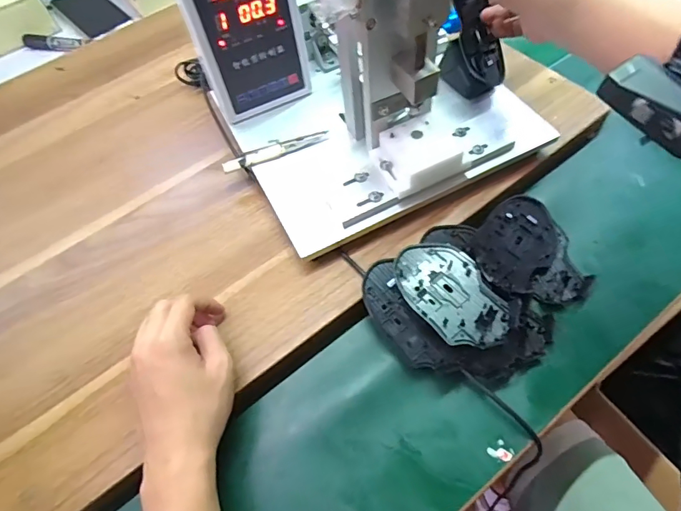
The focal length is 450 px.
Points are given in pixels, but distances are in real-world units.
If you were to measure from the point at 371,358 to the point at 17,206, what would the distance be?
0.437 metres

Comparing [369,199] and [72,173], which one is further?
[72,173]

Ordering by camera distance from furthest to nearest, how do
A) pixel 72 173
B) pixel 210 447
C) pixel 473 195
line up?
pixel 72 173 → pixel 473 195 → pixel 210 447

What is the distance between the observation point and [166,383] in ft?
1.088

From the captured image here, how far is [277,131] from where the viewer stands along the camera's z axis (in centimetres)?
51.6

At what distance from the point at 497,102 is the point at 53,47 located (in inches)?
28.06

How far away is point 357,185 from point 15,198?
39.6cm

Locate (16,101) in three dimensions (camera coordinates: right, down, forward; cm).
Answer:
(-46.3, -22.0, 64.7)

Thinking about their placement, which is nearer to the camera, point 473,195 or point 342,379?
point 342,379

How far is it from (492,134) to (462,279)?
168mm

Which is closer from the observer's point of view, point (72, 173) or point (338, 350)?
point (338, 350)

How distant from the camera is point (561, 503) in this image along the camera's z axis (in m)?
0.479

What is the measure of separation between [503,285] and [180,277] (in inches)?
12.32

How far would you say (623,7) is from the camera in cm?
31.5

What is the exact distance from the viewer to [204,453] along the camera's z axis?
0.327m

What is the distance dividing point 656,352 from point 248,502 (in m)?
0.753

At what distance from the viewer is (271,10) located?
0.449 metres

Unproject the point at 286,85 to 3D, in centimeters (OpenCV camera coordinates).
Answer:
(-6.2, -19.4, 51.4)

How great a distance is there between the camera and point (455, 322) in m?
0.385

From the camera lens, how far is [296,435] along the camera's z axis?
383 millimetres

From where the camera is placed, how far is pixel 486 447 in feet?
1.224

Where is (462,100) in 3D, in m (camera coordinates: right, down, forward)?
(0.139, -0.176, 0.509)

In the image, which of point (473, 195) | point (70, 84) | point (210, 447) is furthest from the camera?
point (70, 84)
